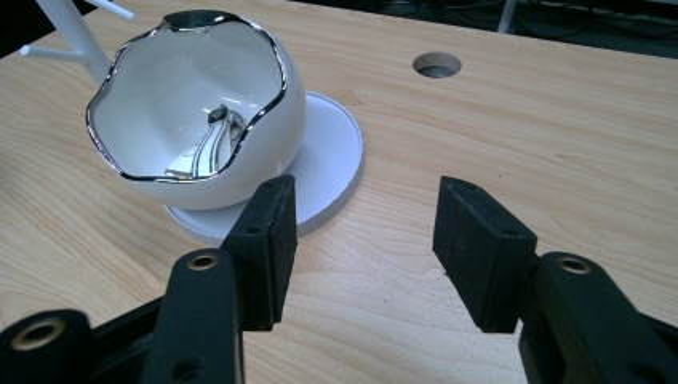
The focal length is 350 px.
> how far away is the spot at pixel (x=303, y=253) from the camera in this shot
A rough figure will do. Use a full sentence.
The spot at pixel (x=303, y=253) sits 239 mm from the camera.
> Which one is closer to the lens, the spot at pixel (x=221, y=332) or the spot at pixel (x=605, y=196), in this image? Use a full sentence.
Comparing how far the spot at pixel (x=221, y=332) and the spot at pixel (x=605, y=196) are from the camera, the nearer is the spot at pixel (x=221, y=332).
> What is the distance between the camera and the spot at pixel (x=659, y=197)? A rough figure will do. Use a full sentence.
From the lens, the spot at pixel (x=659, y=197) is about 241 mm away.
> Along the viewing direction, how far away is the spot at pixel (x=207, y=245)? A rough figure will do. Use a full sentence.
The depth of the spot at pixel (x=207, y=245) is 250 mm.
